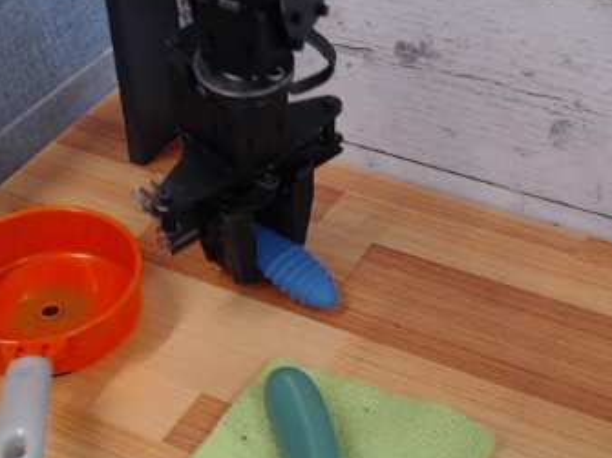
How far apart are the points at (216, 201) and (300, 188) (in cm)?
4.3
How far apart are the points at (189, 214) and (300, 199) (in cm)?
5.3
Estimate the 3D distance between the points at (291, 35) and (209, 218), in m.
0.092
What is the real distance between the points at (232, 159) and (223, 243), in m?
0.040
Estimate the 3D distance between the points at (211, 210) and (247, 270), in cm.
4.0
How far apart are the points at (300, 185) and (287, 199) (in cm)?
1.3
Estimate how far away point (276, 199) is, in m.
0.513
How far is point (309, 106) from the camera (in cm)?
49.4
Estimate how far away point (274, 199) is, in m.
0.513
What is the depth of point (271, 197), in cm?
51.3
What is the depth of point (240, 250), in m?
0.490
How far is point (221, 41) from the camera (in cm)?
42.2
